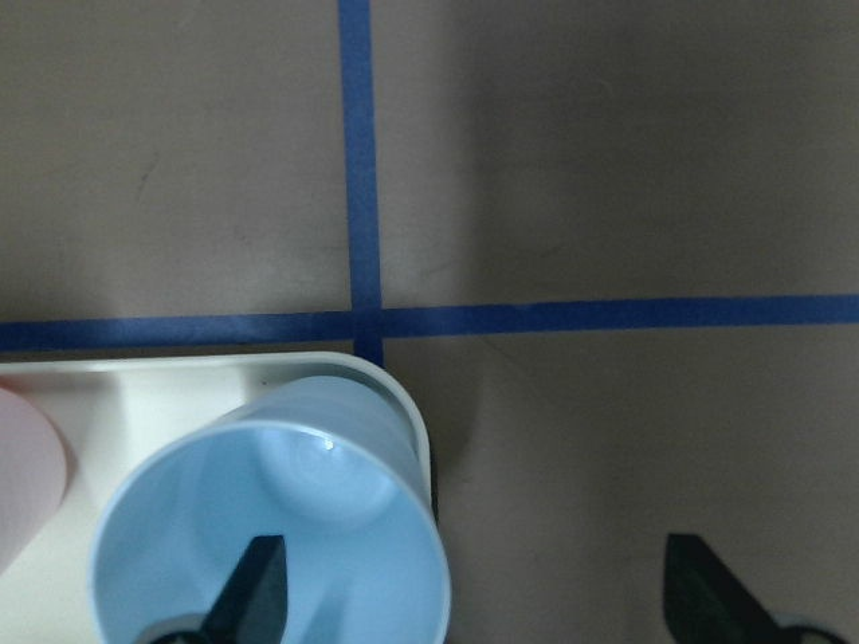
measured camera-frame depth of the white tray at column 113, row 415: 8.2 inches
